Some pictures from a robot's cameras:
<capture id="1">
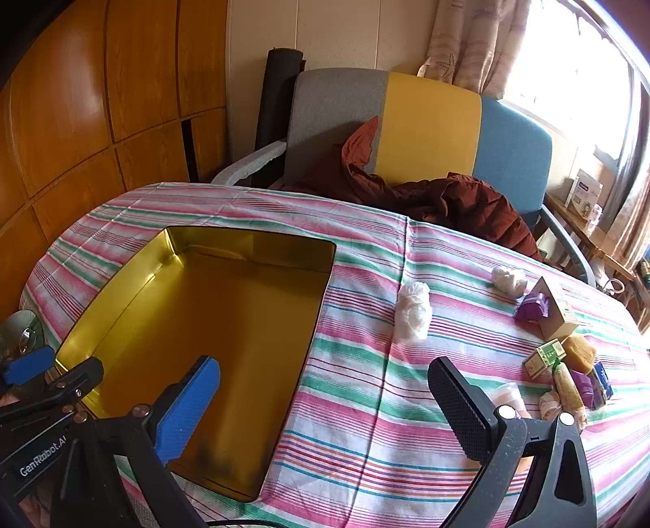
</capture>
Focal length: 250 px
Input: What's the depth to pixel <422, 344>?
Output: 10.1 in or so.
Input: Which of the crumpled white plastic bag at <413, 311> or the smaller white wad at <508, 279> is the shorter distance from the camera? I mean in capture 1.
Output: The crumpled white plastic bag is nearer.
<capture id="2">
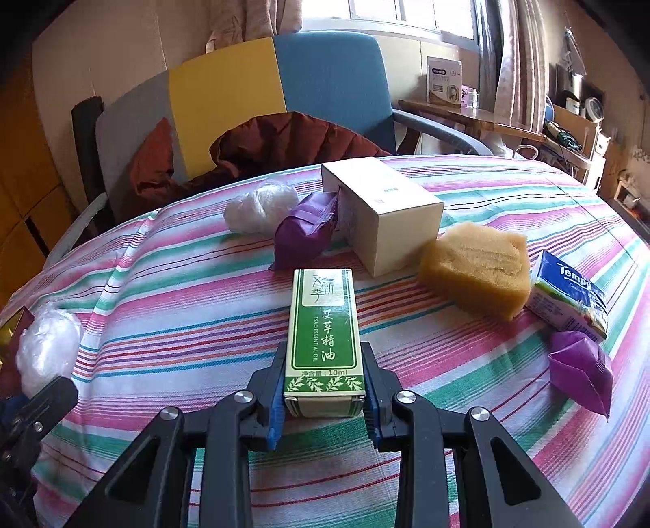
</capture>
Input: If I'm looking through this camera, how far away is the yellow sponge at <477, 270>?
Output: It's 4.9 in away.
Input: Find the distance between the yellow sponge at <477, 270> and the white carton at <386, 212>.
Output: 2.5 in or so.
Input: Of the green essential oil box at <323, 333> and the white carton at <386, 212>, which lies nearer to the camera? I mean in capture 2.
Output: The green essential oil box, it seems.
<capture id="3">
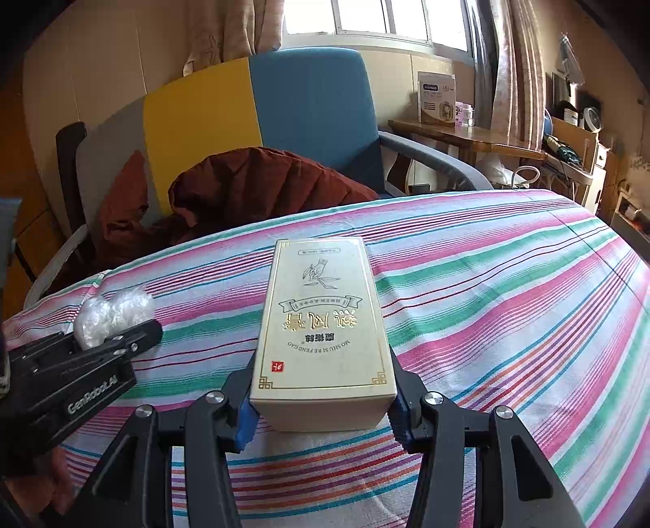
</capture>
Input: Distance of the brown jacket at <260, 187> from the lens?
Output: It's roughly 15.1 in from the lens.
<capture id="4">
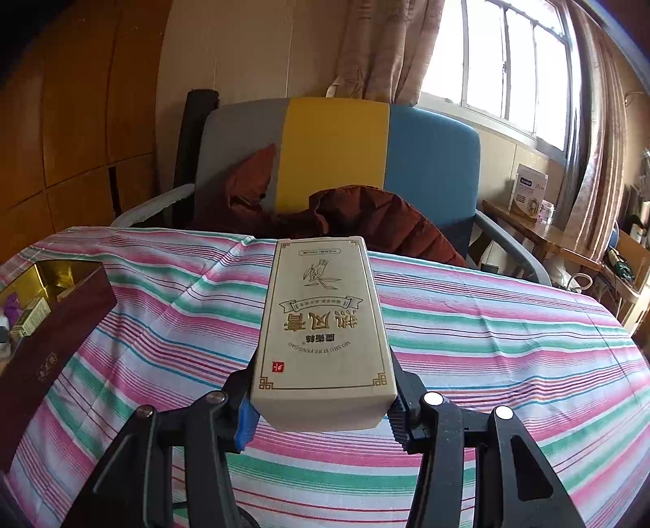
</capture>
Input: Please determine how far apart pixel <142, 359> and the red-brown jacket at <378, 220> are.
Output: About 19.0 in, straight-line.
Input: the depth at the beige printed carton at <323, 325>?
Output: Approximately 3.9 in.
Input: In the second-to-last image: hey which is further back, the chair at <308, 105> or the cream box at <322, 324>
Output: The chair is farther.
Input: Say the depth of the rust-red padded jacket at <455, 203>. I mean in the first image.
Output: I'd say 21.9 in.
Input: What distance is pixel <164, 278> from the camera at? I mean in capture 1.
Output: 12.3 in from the camera.
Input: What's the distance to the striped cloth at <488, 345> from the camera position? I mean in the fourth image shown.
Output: 8.9 in.
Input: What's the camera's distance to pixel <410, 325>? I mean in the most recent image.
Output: It's 9.9 in away.
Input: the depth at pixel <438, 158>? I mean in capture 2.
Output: Maybe 12.9 in.
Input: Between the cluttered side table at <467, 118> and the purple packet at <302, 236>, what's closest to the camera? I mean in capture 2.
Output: The purple packet is closer.
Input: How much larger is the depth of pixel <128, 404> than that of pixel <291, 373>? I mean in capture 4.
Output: Pixel <128, 404> is 1.9 in farther back.
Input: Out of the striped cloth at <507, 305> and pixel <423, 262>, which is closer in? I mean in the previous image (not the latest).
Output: Looks like the striped cloth at <507, 305>.
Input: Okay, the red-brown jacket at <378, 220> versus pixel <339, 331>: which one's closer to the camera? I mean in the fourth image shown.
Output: I'd say pixel <339, 331>.
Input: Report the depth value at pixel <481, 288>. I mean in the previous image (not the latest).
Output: Maybe 6.6 in.
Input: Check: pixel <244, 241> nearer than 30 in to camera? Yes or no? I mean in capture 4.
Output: Yes
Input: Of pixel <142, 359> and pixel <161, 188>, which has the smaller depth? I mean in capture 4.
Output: Pixel <142, 359> is the nearer one.
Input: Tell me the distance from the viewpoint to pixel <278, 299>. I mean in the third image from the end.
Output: Pixel <278, 299> sits about 6.3 in away.
